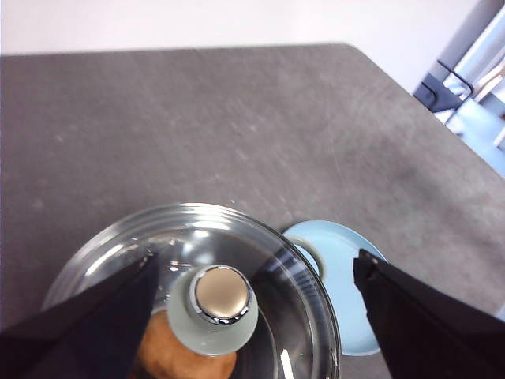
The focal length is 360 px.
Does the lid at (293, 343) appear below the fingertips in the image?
yes
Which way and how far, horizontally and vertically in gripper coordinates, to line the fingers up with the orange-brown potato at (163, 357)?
7.7 cm left, 16.0 cm down
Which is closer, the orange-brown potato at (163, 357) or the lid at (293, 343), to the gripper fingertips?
orange-brown potato
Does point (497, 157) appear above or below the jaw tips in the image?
above
